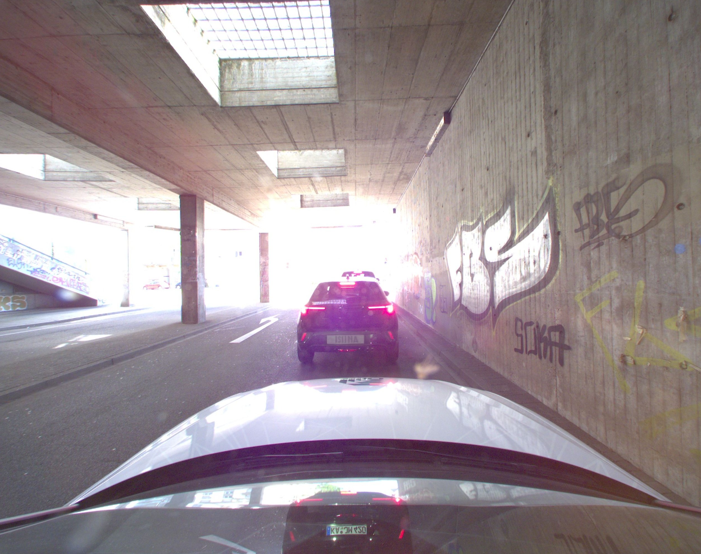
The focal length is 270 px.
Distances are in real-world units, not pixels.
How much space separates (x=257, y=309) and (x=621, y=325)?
12.0 m

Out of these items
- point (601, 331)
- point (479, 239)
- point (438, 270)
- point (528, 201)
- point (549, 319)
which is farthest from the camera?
point (438, 270)

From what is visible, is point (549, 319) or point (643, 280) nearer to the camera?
point (643, 280)

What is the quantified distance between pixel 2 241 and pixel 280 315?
12.3m

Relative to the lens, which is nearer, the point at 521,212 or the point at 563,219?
the point at 563,219

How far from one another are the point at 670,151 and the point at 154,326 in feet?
37.1

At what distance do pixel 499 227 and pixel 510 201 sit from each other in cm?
39

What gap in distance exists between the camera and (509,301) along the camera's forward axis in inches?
140

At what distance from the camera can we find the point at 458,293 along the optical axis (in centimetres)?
539

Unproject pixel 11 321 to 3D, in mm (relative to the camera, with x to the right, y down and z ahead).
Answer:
(-13486, 1737, 11130)

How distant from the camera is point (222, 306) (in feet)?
50.6

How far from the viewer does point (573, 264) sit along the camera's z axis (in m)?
2.48

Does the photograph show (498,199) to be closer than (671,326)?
No

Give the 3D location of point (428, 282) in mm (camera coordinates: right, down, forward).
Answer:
(2226, 154, 7673)

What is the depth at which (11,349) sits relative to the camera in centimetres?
654

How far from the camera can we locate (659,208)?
1.77 meters

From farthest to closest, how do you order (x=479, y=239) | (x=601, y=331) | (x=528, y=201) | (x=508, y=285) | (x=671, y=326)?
(x=479, y=239) → (x=508, y=285) → (x=528, y=201) → (x=601, y=331) → (x=671, y=326)

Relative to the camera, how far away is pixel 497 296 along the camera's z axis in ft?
12.8

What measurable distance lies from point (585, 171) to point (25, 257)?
19742 millimetres

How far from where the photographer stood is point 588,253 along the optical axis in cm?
233

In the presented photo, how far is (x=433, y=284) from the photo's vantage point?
7.15 metres

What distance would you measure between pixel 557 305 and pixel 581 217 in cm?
88

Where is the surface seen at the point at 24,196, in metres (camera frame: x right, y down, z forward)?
(-12.74, -3.10, 10.88)
